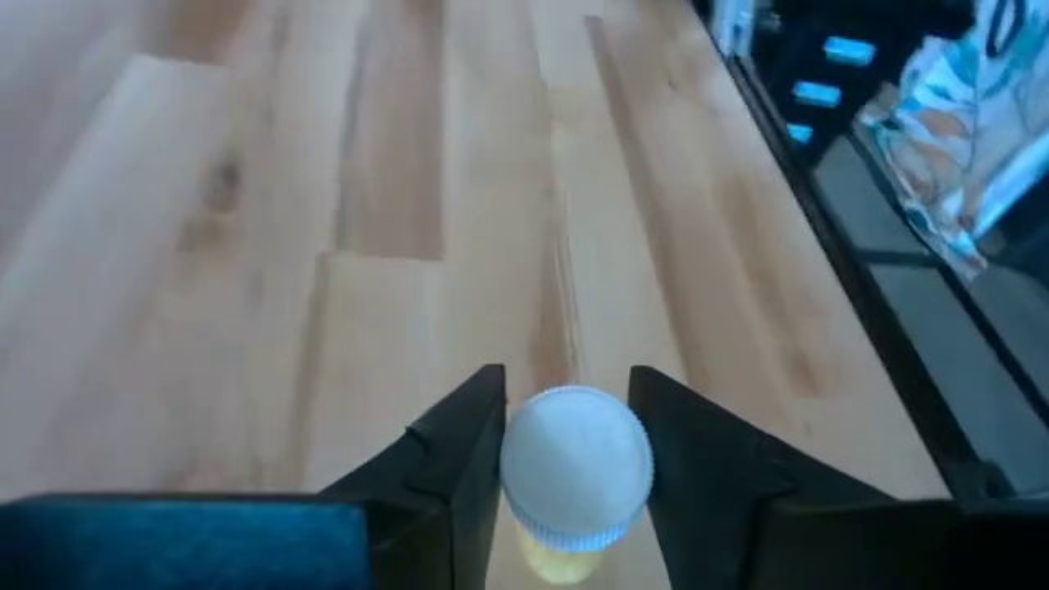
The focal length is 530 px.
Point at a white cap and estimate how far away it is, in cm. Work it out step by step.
Position in the image: (577, 449)
Edge pixels: (576, 385), (576, 549)
Size in the image = 549 - 385 = 164 px
True size ≈ 2.6 cm
Distance from the camera = focal length · true size / size in the image = 530 · 2.6 / 164 = 8.4 cm
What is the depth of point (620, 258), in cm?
22.3
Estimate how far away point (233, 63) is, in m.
0.24
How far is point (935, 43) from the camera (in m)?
0.48
